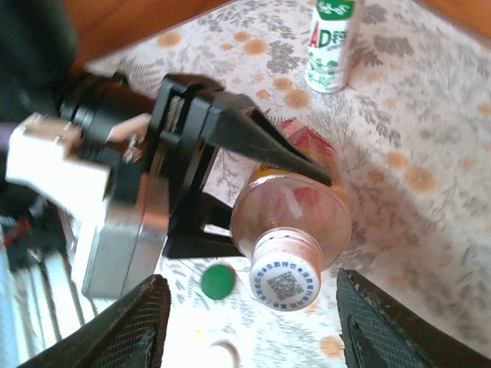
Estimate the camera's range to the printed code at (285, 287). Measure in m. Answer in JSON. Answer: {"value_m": 0.120}
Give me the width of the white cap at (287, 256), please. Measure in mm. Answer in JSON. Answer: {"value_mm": 28}
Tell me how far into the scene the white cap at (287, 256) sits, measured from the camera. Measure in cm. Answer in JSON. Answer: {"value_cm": 11.5}
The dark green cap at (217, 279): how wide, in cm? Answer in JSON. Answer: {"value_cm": 4.0}
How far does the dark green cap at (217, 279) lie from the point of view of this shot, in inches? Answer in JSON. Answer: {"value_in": 14.1}
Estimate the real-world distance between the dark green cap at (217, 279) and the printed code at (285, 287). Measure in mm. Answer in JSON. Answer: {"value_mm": 252}
